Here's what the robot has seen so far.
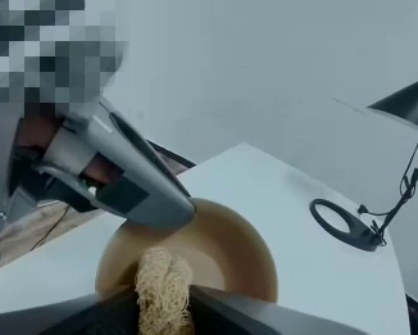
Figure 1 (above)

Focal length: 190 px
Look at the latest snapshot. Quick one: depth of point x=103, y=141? 7.3 cm
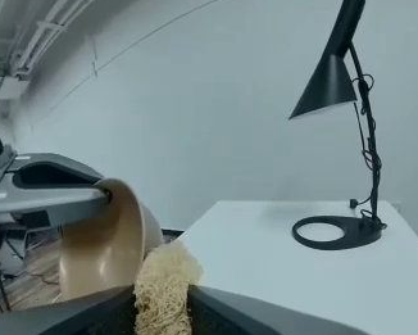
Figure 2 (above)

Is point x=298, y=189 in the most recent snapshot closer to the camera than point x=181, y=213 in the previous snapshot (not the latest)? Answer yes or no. no
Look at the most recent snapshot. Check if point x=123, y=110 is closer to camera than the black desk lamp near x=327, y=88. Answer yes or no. no
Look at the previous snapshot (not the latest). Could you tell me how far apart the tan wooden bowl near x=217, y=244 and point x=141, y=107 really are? 221.5 cm
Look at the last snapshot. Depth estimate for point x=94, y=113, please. 216.4 cm
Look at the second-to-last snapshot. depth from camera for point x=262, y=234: 34.2 cm
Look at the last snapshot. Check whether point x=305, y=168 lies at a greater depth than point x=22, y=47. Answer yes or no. no
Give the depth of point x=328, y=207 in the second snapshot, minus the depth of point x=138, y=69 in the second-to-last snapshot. -139.2 cm
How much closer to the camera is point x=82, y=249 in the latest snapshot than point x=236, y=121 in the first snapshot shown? 150.0 cm
